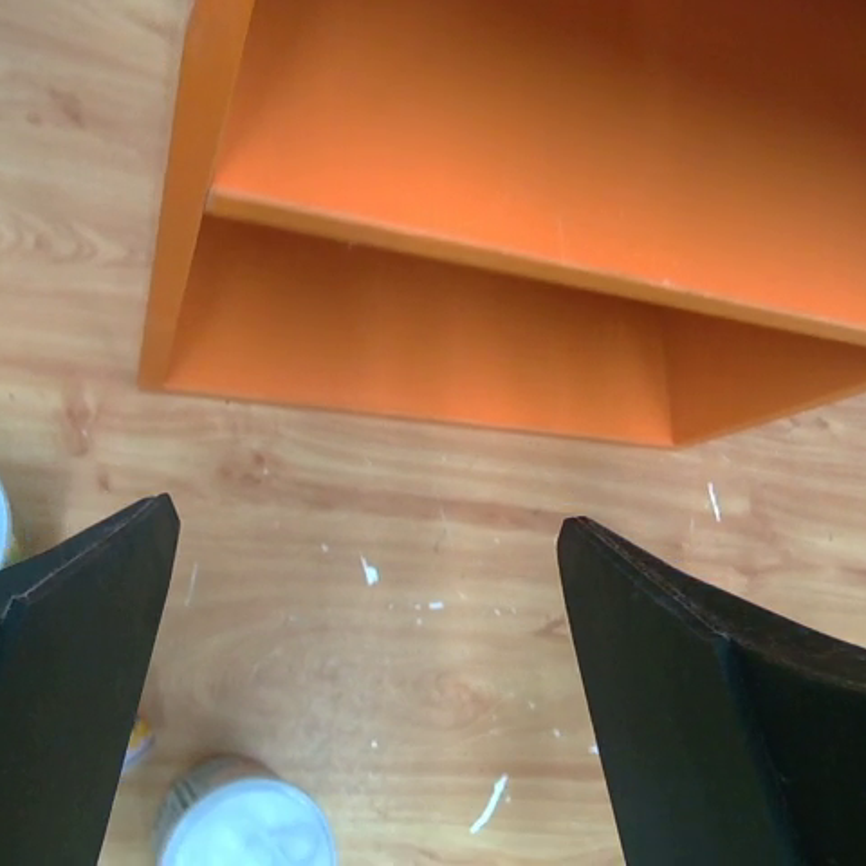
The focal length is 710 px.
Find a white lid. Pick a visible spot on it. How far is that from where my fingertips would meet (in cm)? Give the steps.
Where the fingertips would meet: at (364, 527), depth ≈ 14.9 cm
White lid: at (255, 821), depth ≈ 26.8 cm
Forward = object depth − fingertip depth = 26.8 − 14.9 = 11.9 cm
Right of the fingertips ≈ -4.2 cm
Down from the fingertips ≈ 12.8 cm
Distance = √(forward² + right² + down²) = √(11.9² + (-4.2)² + 12.8²) = 18.0 cm
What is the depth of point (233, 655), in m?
0.346
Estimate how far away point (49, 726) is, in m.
0.095
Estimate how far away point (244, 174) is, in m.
0.198
